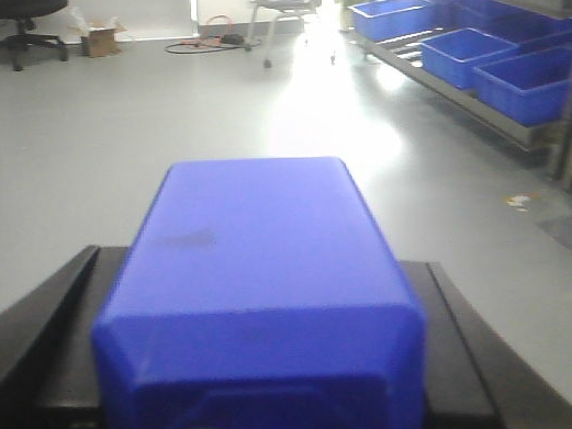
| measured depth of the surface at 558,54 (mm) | 2498 |
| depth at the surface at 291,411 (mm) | 69 |
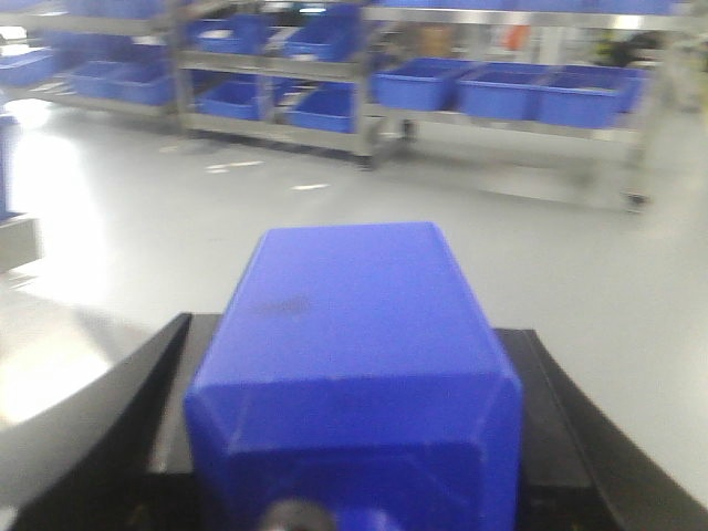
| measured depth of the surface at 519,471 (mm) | 75 |
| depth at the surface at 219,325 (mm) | 92 |
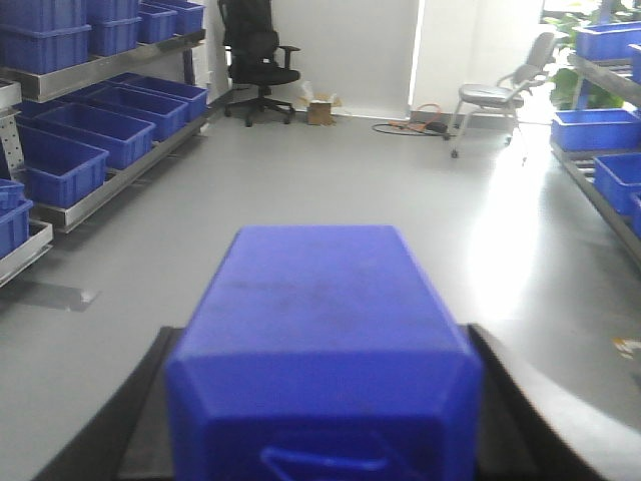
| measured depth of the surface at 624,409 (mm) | 1484 |
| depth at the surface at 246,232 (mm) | 119 |
